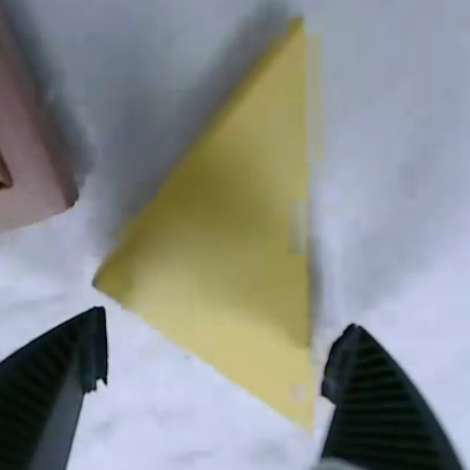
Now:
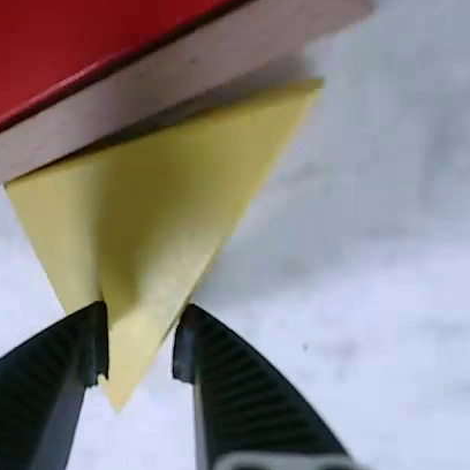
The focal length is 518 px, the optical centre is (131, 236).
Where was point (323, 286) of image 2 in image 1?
hidden
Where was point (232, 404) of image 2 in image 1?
on the gripper
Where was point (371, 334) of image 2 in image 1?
[120, 393]
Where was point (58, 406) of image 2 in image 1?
on the gripper
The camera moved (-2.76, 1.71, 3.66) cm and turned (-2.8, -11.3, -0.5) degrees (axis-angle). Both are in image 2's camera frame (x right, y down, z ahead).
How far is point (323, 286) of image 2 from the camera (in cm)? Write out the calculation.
Same point in image 1: hidden, so can't triangulate
Depth by eye ~ 11.6 cm
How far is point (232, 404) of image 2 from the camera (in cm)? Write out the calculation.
Same point in image 1: it moves with the camera, so can't triangulate
Depth by eye ~ 9.1 cm
